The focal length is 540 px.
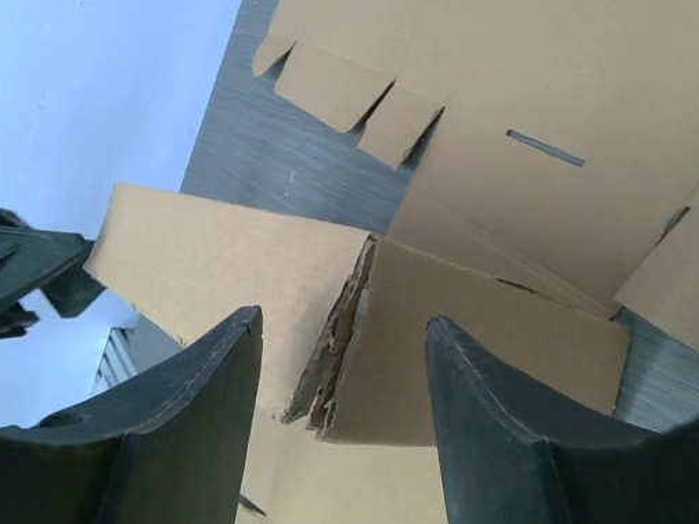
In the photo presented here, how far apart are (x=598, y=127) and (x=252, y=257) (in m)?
0.22

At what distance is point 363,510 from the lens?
1.281 ft

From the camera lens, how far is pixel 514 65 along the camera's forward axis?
0.35 m

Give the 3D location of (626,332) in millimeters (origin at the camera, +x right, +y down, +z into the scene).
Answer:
(139, 35, 269)

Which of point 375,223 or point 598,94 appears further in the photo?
point 375,223

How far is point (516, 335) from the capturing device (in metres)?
0.20

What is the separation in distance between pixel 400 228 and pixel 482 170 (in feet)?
0.25

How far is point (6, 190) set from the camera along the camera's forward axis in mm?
661

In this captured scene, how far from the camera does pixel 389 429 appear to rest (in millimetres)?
166

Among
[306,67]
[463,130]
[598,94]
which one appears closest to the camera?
[598,94]

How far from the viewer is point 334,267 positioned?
0.530 feet

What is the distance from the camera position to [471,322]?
0.18 m

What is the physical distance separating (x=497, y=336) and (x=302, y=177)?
350 millimetres

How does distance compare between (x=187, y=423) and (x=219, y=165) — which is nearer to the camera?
(x=187, y=423)

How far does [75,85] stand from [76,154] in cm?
8.6

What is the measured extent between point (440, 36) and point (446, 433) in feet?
1.18

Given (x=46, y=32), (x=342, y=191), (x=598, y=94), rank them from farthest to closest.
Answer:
(x=46, y=32) → (x=342, y=191) → (x=598, y=94)

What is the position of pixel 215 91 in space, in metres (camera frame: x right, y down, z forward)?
(-0.169, -0.215, 0.680)

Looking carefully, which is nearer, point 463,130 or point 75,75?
point 463,130

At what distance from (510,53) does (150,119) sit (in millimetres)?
524

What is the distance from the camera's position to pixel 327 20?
0.52 metres

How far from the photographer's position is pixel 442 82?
0.40 meters

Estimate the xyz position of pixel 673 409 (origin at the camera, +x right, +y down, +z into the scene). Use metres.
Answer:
(0.154, 0.070, 0.255)
